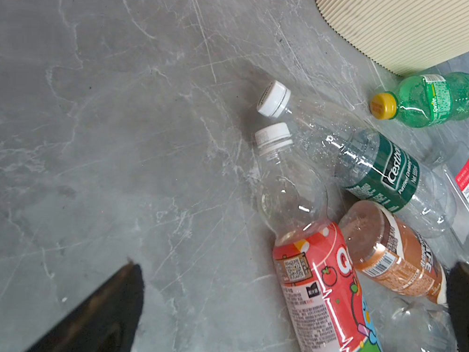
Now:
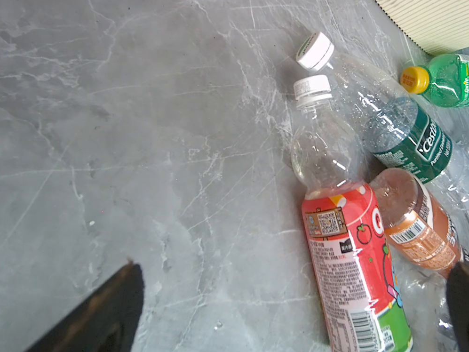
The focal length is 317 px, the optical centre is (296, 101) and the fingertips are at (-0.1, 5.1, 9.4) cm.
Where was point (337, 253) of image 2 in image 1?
[305, 298]
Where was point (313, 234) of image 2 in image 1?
[283, 280]
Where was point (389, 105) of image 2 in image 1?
[351, 140]
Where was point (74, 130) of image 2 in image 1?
[43, 213]
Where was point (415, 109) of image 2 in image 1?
[377, 140]
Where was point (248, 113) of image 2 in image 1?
[214, 167]
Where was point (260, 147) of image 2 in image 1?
[229, 198]
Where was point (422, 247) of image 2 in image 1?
[396, 277]
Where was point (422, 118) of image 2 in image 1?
[386, 149]
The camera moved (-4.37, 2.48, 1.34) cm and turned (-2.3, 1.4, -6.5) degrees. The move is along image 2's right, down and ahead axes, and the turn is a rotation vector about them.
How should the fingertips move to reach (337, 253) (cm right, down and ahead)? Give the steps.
Same point in image 1: (305, 298)
Lens distortion: small
With the camera's turn undone = (305, 298) rotated by (2.3, -1.4, 6.5) degrees = (276, 280)
Disparity in x = 276 - 337 = -61 px
Pixels from centre = 276 - 296 = -20 px
Depth = (focal length × move right - pixels from centre × move ahead) / disparity = (317 × (-4.37) - (-20) × 1.34) / (-61) = (-1385.29 - (-26.8)) / (-61) = -1358.49 / (-61) = 22.3 cm
Right of the camera ≈ 2.9 cm
Down from the camera ≈ 10.0 cm
Offset = (right, down, depth) - fingertips = (2.9, 10.0, 22.3) - (-0.1, 5.1, 9.4) = (3.0, 4.9, 12.9) cm
Would closing now pinch that exact spot? no
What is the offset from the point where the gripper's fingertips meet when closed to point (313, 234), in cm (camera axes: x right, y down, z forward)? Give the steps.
Same point in image 1: (283, 280)
Lens distortion: small
With the camera's turn undone = (283, 280) rotated by (2.3, -1.4, 6.5) degrees = (257, 261)
Disparity in x = 257 - 313 = -56 px
Pixels from centre = 257 - 296 = -39 px
Depth = (focal length × move right - pixels from centre × move ahead) / disparity = (317 × (-4.37) - (-39) × 1.34) / (-56) = (-1385.29 - (-52.26)) / (-56) = -1333.03 / (-56) = 23.8 cm
Right of the camera ≈ 1.3 cm
Down from the camera ≈ 9.4 cm
Offset = (right, down, depth) - fingertips = (1.3, 9.4, 23.8) - (-0.1, 5.1, 9.4) = (1.4, 4.3, 14.4) cm
Would closing now pinch that exact spot? no
